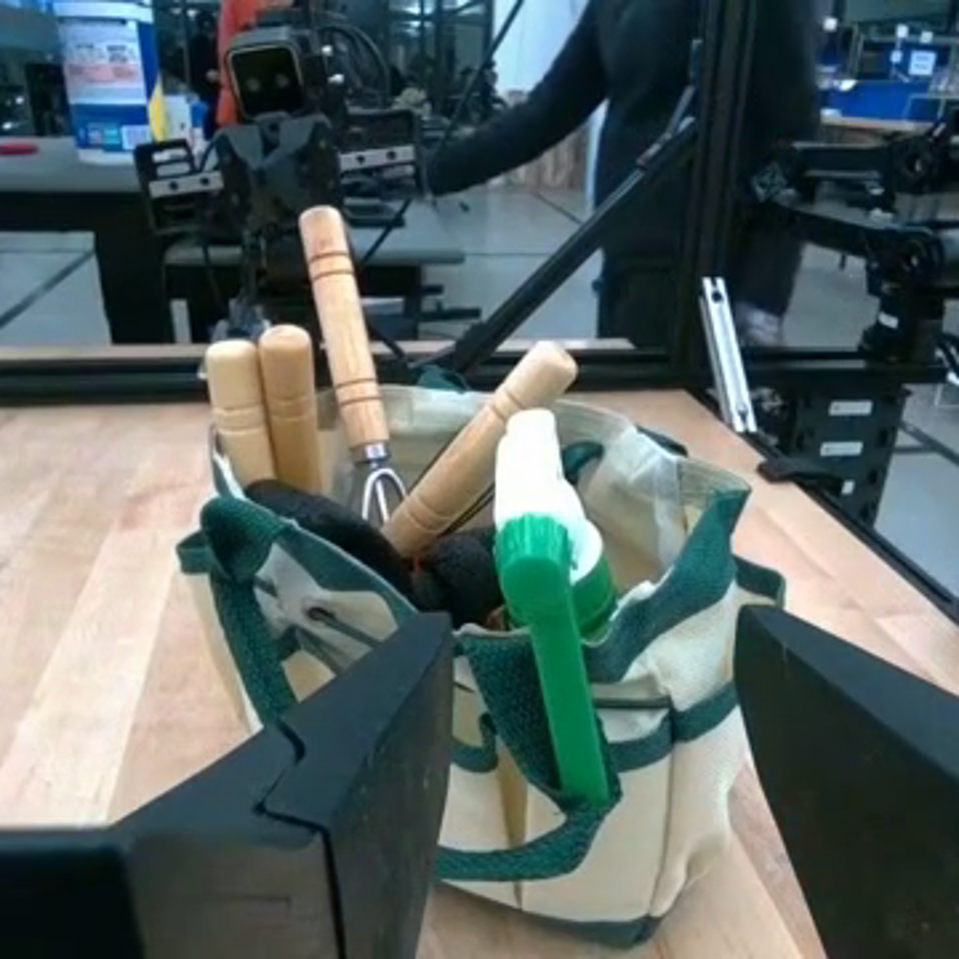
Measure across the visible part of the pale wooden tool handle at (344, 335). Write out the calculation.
Actual size ≈ 9.3 cm
Edge pixels: (318, 208), (367, 442)
Size in pixels = √((367 − 318)² + (442 − 208)²) = 239 px
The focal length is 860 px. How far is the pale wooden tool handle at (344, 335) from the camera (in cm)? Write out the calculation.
Distance from the camera = focal length × actual size / size in pixels = 860 × 9.3 / 239 = 33.5 cm
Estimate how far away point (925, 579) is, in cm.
50.9
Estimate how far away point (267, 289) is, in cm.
71.2
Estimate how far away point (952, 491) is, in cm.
288.3
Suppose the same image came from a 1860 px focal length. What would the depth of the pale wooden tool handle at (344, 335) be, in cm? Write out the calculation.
Distance from the camera = focal length × actual size / size in pixels = 1860 × 9.3 / 239 = 72.4 cm
